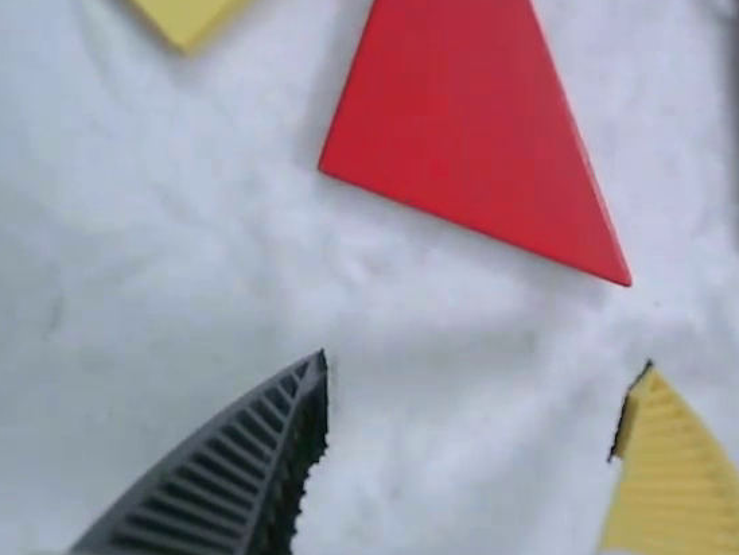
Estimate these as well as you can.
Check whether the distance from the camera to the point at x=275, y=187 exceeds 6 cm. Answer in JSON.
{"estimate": true}
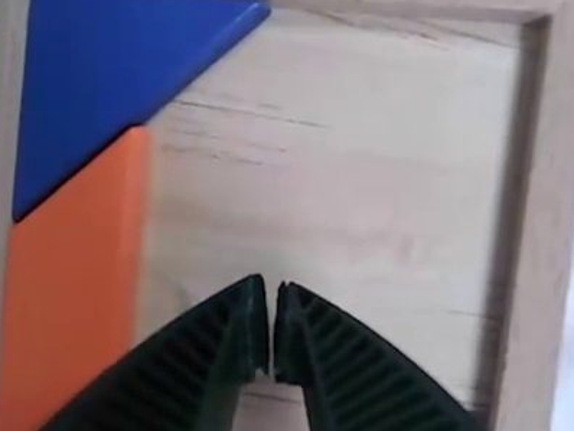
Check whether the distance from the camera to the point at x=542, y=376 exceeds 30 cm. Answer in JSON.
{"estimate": false}
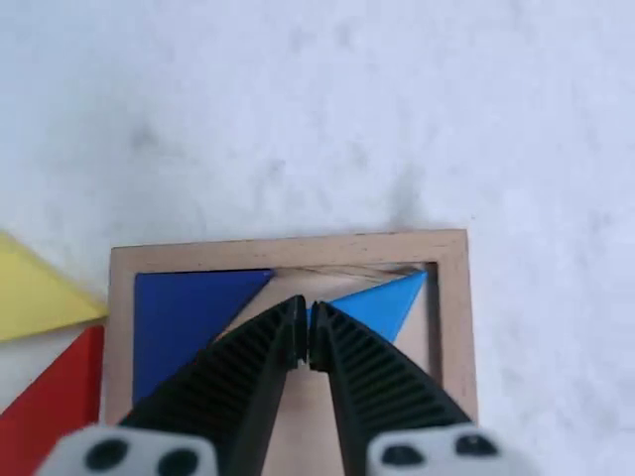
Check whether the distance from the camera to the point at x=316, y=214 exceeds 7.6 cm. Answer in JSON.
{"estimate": true}
